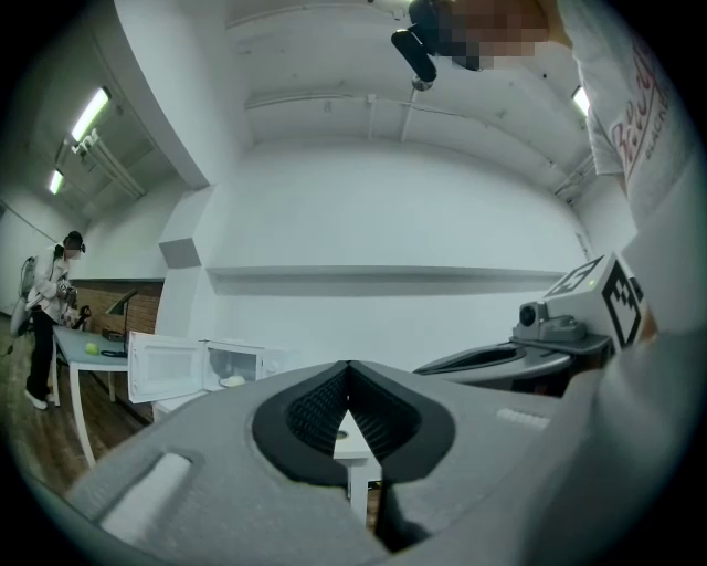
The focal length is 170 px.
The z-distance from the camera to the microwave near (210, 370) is 0.635 meters.
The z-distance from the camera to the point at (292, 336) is 0.990 meters.
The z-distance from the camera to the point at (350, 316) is 1.046 meters.
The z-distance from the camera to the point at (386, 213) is 1.149 meters.
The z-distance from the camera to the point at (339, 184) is 1.249 meters.
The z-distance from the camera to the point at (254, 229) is 1.069 meters.
